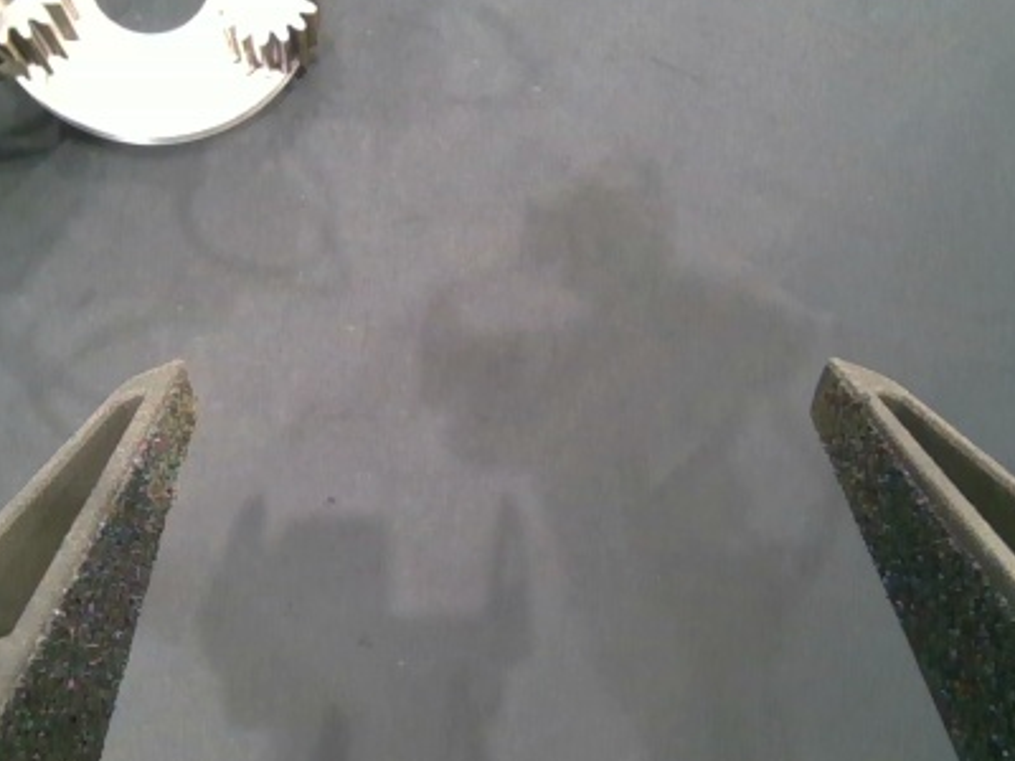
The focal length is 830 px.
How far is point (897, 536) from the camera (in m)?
0.103
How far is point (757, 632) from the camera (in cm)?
34.6
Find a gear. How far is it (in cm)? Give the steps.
Position in the image: (267, 39)
Edge pixels: (222, 20), (318, 20)
Size in pixels = 318 - 222 = 96 px
Real size ≈ 3.8 cm
Distance from the camera = focal length * real size / size in pixels = 830 * 3.8 / 96 = 32.9 cm
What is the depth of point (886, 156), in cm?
37.2
